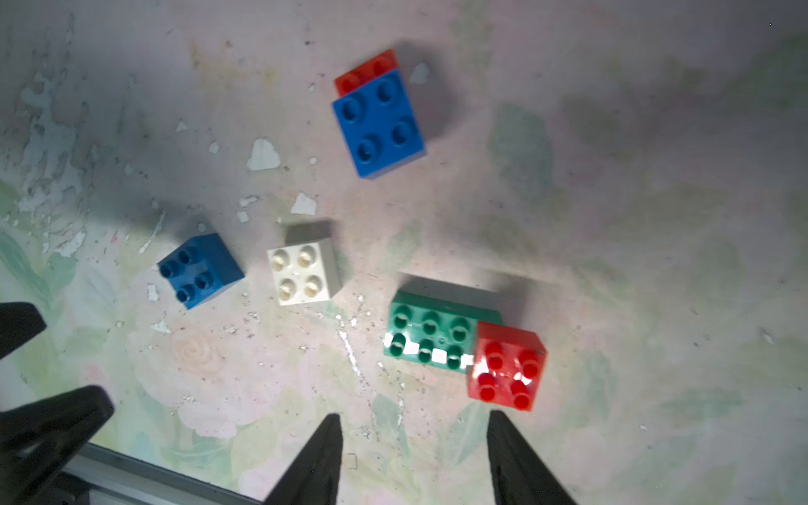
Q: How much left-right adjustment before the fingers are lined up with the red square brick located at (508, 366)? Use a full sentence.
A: The lateral offset of the red square brick located at (508, 366) from the gripper fingertips is 4.7 cm right.
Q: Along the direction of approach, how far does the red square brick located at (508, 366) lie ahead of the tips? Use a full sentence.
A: Counting only the direction the gripper points, the red square brick located at (508, 366) is ahead of the jaw tips by 3.9 cm.
